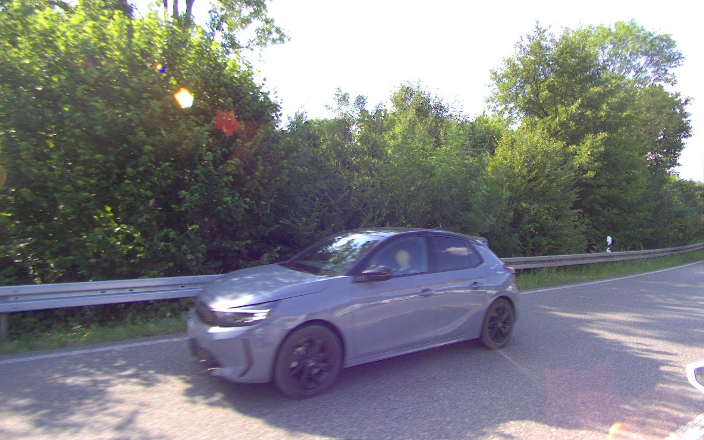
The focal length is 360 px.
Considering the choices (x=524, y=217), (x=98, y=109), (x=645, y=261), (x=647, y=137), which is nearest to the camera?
(x=98, y=109)

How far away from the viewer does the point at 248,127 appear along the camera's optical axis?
7.11m

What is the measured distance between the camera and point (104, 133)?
17.8 feet

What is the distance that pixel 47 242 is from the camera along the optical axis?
228 inches

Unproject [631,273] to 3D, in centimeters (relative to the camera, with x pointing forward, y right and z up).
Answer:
(1134, 871, -155)

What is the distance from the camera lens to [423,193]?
930cm

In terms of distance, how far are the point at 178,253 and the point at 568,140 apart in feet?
70.5

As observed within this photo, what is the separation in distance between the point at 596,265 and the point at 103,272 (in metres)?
14.3

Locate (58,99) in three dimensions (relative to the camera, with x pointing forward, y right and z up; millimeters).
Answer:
(5373, -4405, 1763)

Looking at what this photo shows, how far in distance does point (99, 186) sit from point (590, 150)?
20.7 metres

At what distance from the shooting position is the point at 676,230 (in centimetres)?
2090

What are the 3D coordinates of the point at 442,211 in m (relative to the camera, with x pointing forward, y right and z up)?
(9.82, 2.40, 0.28)

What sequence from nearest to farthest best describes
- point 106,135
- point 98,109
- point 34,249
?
point 98,109 → point 106,135 → point 34,249

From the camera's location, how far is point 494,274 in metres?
4.39

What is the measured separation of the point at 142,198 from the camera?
5765 mm

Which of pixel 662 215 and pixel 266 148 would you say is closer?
pixel 266 148

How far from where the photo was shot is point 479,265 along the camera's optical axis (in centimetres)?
434

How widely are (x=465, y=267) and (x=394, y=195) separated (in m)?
4.94

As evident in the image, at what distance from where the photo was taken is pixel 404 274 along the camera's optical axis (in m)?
3.61

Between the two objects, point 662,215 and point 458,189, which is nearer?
point 458,189

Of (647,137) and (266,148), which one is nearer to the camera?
(266,148)

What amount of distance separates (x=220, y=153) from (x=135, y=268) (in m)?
2.38

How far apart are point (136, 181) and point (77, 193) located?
783 mm
